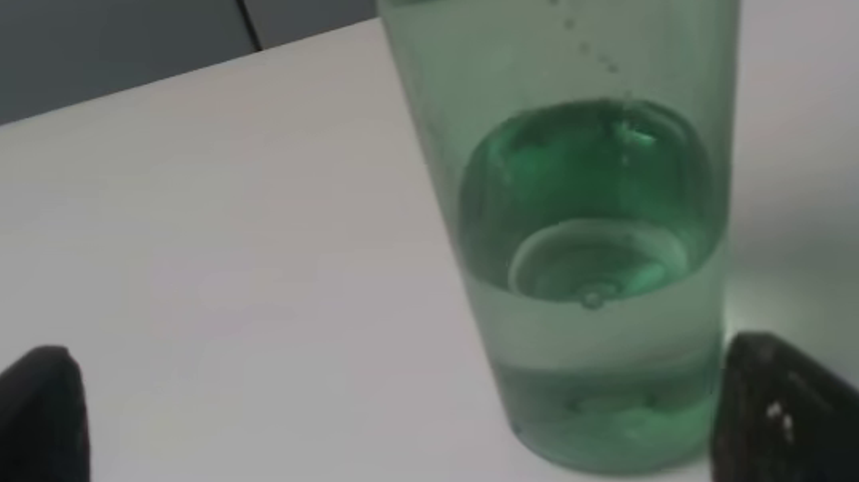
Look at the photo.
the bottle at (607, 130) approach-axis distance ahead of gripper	0.053 m.
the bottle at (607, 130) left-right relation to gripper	Right.
